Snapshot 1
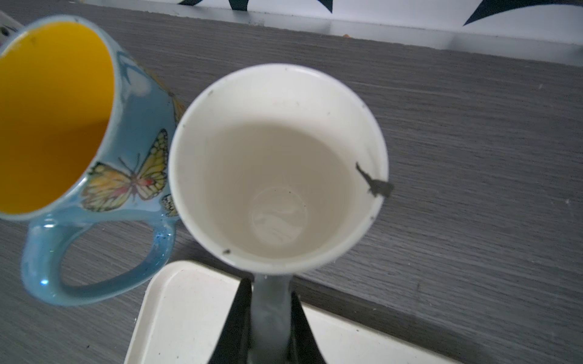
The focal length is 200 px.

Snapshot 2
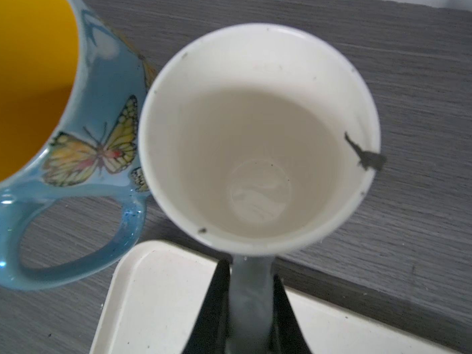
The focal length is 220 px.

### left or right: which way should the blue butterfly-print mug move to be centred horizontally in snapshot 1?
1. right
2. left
1. right

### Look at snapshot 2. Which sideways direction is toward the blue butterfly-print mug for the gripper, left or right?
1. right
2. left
2. left

